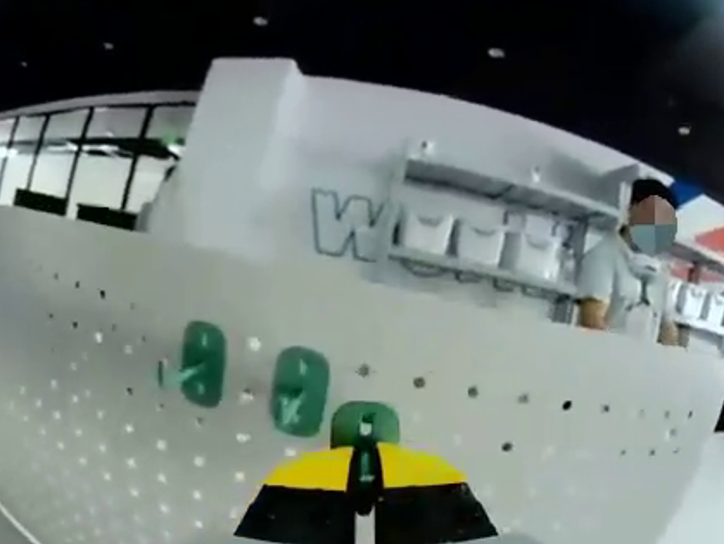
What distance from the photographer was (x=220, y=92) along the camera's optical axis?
98.88 inches

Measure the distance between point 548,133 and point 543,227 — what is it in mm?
781

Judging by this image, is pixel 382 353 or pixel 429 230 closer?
pixel 382 353

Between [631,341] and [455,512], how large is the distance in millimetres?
148

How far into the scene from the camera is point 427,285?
256.7cm

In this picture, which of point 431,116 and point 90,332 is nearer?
point 90,332

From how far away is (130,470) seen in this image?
174mm

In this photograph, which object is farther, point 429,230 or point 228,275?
point 429,230

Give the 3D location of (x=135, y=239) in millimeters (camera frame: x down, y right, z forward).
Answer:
(-18, -123, 172)

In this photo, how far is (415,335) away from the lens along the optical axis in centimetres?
15.9

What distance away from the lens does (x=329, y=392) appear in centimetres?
16.2

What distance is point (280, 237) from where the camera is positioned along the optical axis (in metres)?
2.71

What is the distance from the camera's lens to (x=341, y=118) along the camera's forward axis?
8.801 feet

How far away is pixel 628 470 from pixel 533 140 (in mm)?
2925

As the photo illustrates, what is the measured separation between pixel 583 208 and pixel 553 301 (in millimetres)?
738

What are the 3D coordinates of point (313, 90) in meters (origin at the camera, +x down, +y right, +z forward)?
(-1.475, -0.394, 2.706)

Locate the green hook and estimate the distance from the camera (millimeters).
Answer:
(365, 425), 123 millimeters

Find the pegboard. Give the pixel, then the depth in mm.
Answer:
(531,418), 155 mm

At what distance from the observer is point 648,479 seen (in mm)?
147
